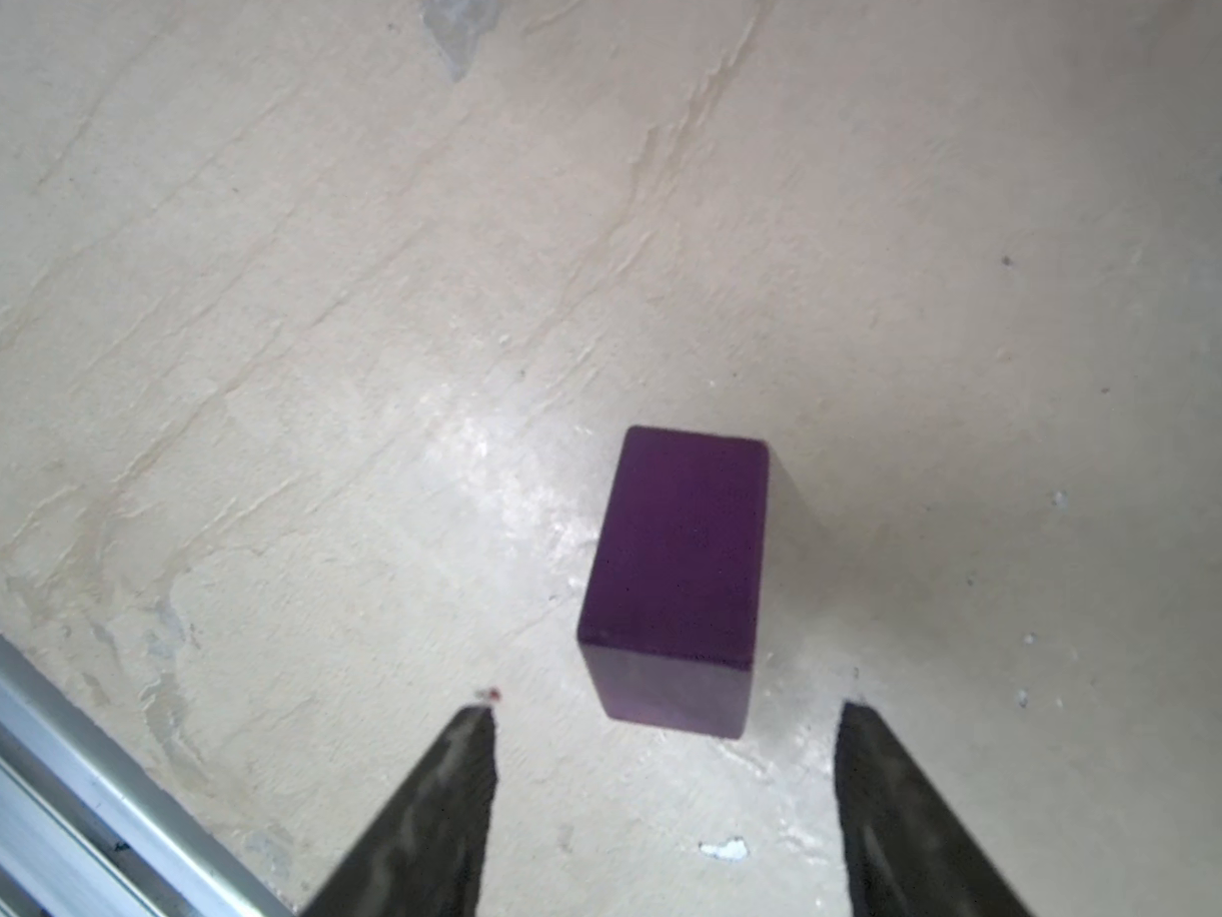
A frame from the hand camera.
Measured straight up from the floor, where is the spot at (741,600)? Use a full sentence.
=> The spot at (741,600) is 24 millimeters above the floor.
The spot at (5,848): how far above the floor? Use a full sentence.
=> The spot at (5,848) is 0 millimeters above the floor.
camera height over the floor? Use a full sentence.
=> The camera is 135 millimeters above the floor.
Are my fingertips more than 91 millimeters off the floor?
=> No
